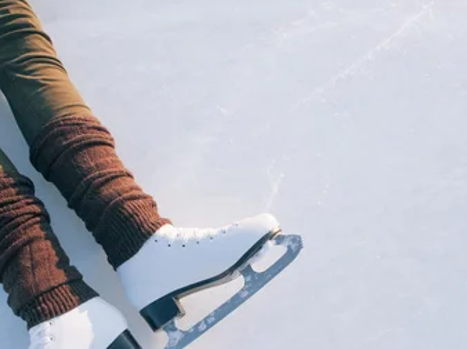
As the crow flies, the surface at (206,66) to the white leather boot @ (189,264) is 0.44 m.
The image puts the white leather boot @ (189,264) at a depth of 1.66 m.
The z-distance from the camera to the surface at (369,275) is 1.84 m.
Of the surface at (206,66) and the surface at (7,196), the one in front from the camera's view is the surface at (7,196).
From the lens, the surface at (289,124) is about 1.93 m away.
The 3D distance between the surface at (369,275) and the surface at (289,124) comes to 0.28 m.
